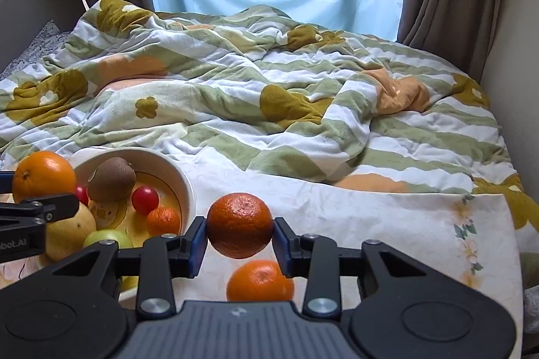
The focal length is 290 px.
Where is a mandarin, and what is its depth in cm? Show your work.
Position in the image: (239, 220)
Endpoints: (206, 225), (272, 225)
Apparent span = 272 - 206 = 66 px
Actual span ≈ 3.1 cm
Distance = focal length · actual span / apparent span = 290 · 3.1 / 66 = 13.6 cm
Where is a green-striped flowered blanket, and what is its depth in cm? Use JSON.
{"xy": [256, 90], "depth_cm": 67.3}
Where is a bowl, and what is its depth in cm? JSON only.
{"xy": [148, 161], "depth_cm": 32.5}
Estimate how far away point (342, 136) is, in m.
0.53
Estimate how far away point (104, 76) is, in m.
0.80
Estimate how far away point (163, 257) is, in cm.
8.3
